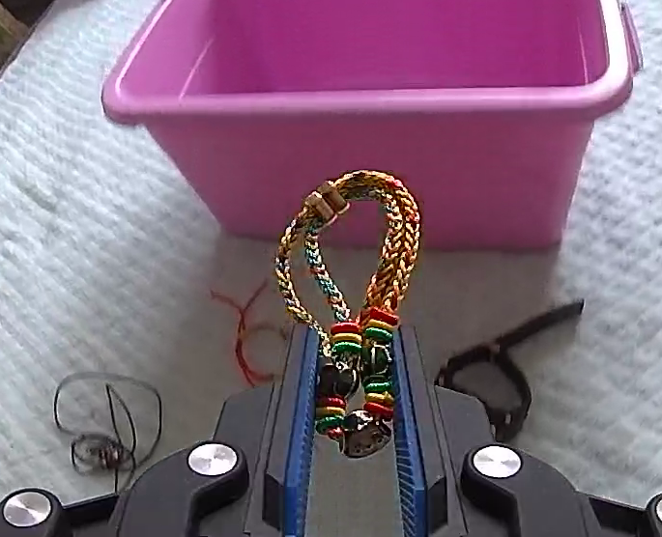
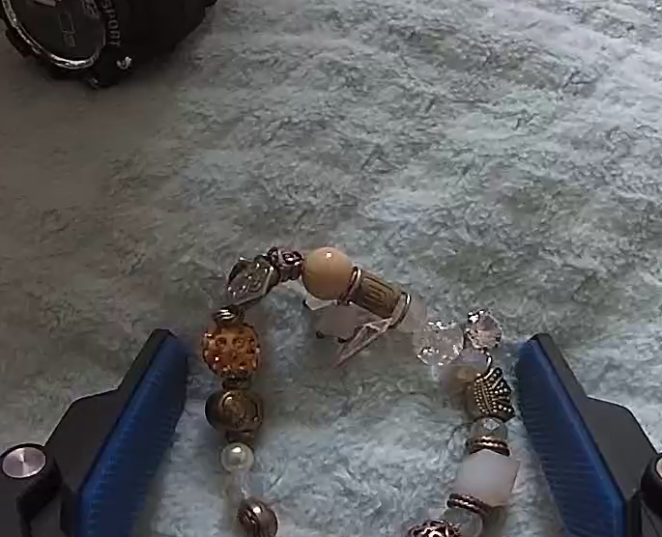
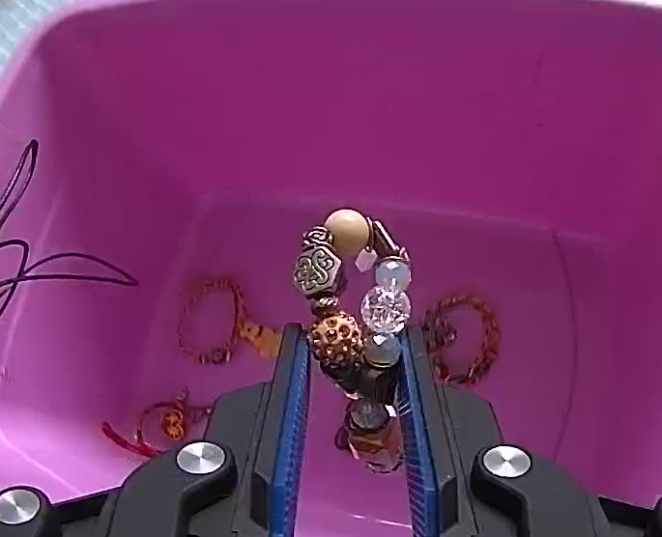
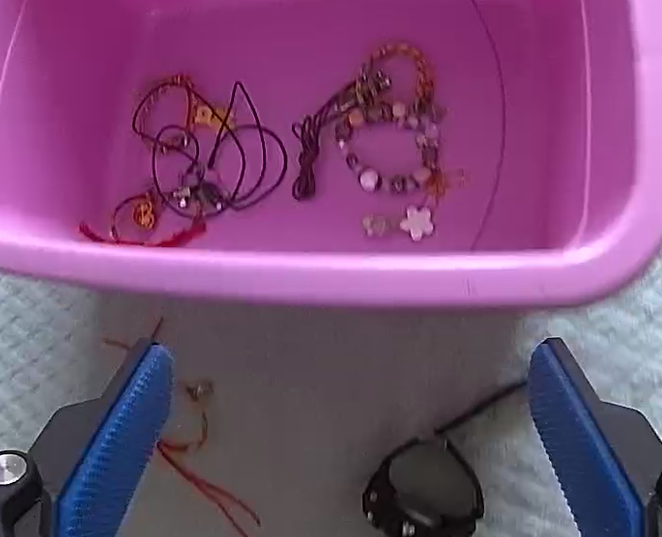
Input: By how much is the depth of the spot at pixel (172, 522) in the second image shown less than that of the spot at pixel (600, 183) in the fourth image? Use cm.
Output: 10.3 centimeters
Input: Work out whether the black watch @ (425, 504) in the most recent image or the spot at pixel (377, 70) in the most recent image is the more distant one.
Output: the spot at pixel (377, 70) in the most recent image
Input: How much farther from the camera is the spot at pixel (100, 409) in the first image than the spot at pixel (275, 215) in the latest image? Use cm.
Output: 8.8 centimeters
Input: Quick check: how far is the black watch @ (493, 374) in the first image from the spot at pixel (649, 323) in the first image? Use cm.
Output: 12.9 centimeters
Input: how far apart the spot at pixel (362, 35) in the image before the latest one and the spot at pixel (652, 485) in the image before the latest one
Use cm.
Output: 23.1 centimeters
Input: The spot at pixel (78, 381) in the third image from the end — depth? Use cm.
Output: 11.0 centimeters
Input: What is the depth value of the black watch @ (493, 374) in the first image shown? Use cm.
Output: 41.0 centimeters
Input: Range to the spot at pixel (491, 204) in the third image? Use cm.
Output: 35.1 centimeters
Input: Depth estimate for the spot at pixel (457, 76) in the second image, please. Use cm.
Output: 14.4 centimeters
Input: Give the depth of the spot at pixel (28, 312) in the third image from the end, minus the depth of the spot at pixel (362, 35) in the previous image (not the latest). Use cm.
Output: -13.5 centimeters
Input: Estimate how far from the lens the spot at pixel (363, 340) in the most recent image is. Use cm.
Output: 36.1 centimeters
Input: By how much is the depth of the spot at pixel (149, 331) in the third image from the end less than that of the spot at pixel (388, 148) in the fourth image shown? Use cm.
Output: 25.5 centimeters
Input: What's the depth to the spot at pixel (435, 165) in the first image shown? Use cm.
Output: 37.6 centimeters
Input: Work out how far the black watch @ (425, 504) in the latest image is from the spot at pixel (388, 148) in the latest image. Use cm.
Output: 21.7 centimeters
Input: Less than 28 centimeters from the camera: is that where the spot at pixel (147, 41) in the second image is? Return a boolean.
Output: true
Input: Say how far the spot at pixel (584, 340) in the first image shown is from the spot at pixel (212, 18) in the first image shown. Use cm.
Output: 42.5 centimeters
